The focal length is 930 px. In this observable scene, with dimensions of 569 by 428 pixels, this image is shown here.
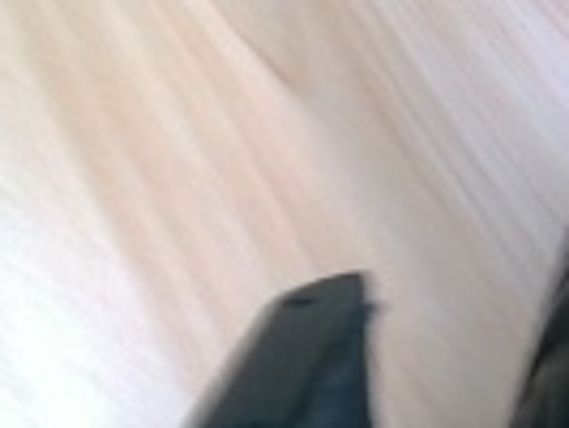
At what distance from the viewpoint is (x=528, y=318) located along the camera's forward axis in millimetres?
151

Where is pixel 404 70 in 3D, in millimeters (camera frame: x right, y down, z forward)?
(24, -28, 183)

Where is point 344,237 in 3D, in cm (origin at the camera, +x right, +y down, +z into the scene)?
(1.1, 0.4, 16.6)

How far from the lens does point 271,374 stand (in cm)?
8.1

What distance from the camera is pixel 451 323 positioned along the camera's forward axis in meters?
0.154

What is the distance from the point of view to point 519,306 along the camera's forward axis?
0.500 feet

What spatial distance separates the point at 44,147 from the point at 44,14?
3.3 cm

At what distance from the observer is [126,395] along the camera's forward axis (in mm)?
159

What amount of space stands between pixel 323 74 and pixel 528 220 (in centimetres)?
5.1

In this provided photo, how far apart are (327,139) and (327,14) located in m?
0.031

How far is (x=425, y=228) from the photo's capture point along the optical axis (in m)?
0.164

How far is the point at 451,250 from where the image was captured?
0.528ft

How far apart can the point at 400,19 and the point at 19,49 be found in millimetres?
75

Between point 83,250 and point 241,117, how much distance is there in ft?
0.122

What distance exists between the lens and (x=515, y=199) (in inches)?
6.43

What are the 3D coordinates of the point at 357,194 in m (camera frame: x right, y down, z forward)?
(0.014, -0.003, 0.171)

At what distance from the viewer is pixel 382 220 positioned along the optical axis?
0.167 m
